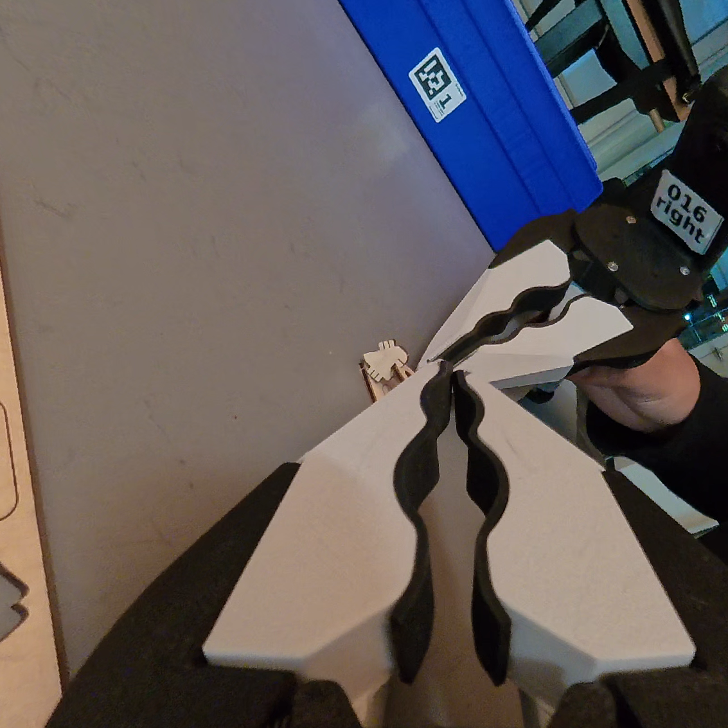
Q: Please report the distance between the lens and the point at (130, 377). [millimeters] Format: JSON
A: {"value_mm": 138}
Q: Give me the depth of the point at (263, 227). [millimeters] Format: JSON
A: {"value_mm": 211}
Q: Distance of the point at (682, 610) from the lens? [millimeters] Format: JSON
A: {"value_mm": 60}
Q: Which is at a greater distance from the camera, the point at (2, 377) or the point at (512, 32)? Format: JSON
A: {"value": "point at (512, 32)"}
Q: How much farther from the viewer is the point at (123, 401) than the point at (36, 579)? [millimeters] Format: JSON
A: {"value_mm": 33}
